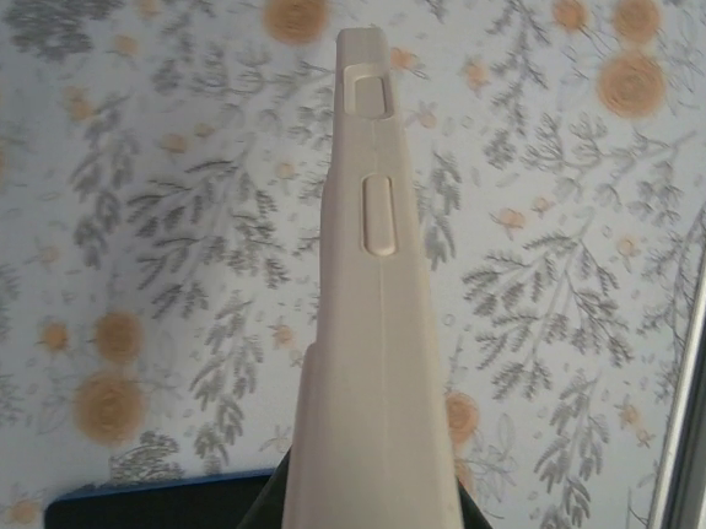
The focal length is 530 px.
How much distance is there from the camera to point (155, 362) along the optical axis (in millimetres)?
309

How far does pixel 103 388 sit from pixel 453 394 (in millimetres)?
204

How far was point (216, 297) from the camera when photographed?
310 mm

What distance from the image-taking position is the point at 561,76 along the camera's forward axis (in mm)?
313

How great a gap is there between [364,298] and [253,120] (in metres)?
0.278

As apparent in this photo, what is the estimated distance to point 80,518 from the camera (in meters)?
0.297

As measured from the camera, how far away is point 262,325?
0.309 m

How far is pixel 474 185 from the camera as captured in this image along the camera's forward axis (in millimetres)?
311

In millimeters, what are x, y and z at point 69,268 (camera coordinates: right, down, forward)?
(-168, 2, 314)

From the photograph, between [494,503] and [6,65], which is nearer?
[494,503]

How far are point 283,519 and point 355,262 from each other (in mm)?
31

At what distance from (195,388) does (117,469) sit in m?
0.066

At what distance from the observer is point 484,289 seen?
0.307 m

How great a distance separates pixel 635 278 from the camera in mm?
306

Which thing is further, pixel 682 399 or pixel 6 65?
pixel 6 65

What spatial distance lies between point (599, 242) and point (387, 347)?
0.290 metres

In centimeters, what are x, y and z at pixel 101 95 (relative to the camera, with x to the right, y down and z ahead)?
(-15.2, -10.2, 31.9)

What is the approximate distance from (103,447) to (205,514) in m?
0.072

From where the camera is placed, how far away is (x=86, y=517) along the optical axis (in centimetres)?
29.7

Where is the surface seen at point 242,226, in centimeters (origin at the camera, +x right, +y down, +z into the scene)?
(-6.5, -2.2, 31.2)
